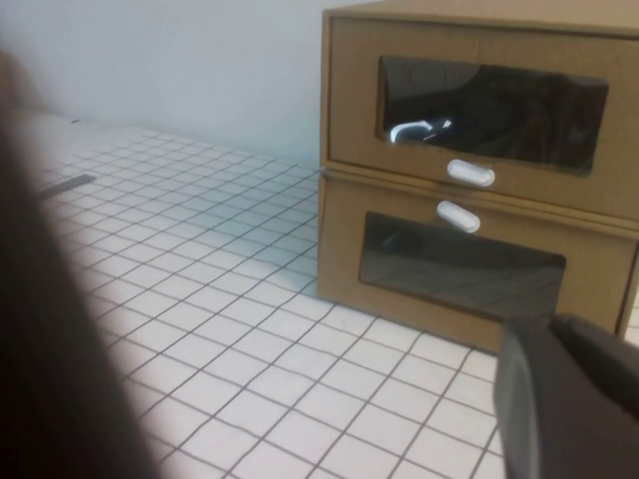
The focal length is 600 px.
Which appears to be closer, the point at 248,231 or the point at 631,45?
the point at 631,45

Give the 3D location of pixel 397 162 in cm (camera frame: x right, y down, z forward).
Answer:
(7.6, -7.4, 52.8)

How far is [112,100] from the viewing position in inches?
48.62

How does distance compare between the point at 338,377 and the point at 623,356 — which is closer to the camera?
the point at 623,356

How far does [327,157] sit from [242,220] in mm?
281

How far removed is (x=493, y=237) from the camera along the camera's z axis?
49.1 centimetres

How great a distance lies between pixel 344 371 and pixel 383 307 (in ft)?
0.301

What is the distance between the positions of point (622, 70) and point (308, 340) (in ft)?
1.101

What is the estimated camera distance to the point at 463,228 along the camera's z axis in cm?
49.9

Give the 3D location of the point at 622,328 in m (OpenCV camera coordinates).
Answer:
(0.236, 0.063, 0.461)

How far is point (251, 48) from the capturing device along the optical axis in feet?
3.330

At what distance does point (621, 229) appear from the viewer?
1.421 ft

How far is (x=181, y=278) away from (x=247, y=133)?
48.4 cm

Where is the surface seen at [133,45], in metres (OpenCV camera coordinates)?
(-0.336, -0.381, 1.149)

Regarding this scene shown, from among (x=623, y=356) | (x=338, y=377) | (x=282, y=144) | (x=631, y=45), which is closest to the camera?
(x=623, y=356)

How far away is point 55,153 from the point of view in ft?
3.529

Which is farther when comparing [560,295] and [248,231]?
[248,231]

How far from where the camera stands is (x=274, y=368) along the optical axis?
0.524 m

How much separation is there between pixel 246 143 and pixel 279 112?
9.9cm

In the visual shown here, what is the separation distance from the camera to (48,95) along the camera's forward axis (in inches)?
52.47

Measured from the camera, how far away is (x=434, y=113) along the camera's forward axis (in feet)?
1.620

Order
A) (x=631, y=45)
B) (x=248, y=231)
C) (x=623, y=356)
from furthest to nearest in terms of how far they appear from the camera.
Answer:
(x=248, y=231) > (x=631, y=45) > (x=623, y=356)

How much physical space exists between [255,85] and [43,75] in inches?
22.19
